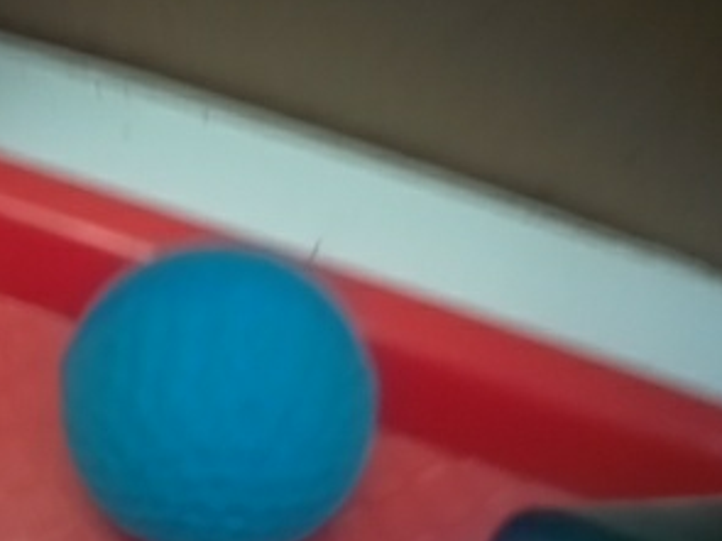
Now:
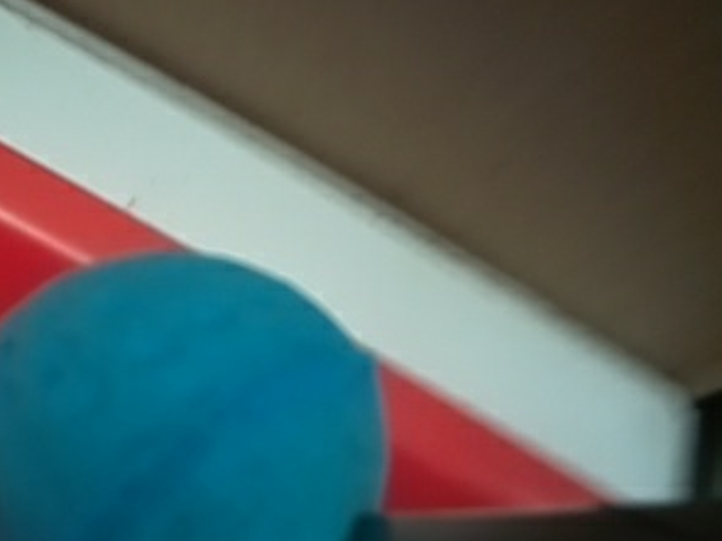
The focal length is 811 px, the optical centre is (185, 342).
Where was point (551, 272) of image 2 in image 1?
[699, 234]
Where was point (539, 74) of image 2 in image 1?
[656, 72]
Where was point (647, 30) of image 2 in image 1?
out of view
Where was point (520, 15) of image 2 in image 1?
[629, 28]
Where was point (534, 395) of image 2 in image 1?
[702, 347]
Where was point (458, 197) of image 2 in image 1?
[601, 184]
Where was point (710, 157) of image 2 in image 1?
out of view
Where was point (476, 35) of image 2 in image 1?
[593, 51]
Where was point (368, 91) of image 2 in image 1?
[504, 112]
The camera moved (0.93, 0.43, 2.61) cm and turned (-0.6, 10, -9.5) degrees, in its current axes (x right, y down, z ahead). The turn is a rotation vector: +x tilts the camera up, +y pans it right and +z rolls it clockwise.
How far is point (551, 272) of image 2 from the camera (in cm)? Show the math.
In image 1: (699, 234)
Lens distortion: too large to triangulate
Depth ≈ 14.4 cm
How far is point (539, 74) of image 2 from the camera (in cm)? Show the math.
In image 1: (656, 72)
Lens distortion: too large to triangulate
Depth ≈ 11.5 cm
